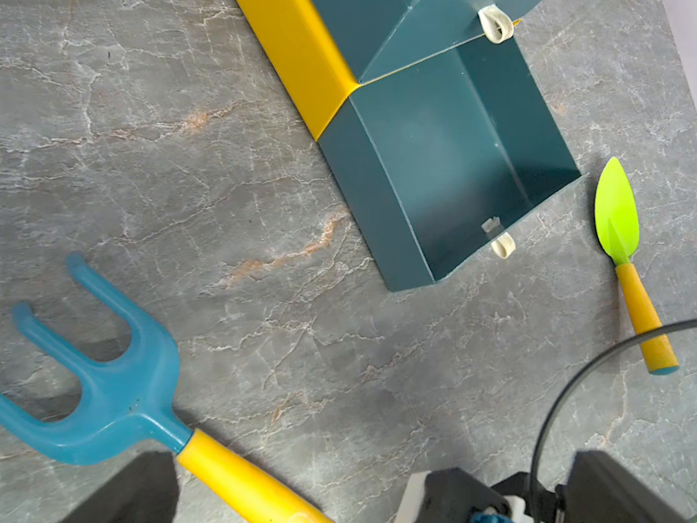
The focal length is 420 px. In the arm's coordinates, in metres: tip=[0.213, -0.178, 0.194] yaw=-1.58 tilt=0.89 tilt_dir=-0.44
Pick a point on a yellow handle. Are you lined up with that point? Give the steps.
Yellow handle: pixel (274, 509)
Spot straight below the gripper: (226, 416)
Error right in the image ≈ 0.026 m
Error up in the image ≈ -0.044 m
Image right, in the arm's axes = (cos(yaw), sin(yaw)) = (cos(-1.58), sin(-1.58)) = (-0.009, -1.000)
Image up, in the arm's axes = (-sin(yaw), cos(yaw)) = (1.000, -0.009)
Move = error right × image right + error up × image up = 0.026 × (-0.009, -1.000) + (-0.044) × (1.000, -0.009) = (-0.044, -0.026) m
Target = tip + move = (0.213, -0.178) + (-0.044, -0.026) = (0.169, -0.204) m
Distance to move = √((-0.044)² + (-0.026)²) = 0.051 m
Lined up (within 0.02 m)? 0.051 ≥ 0.02, so no
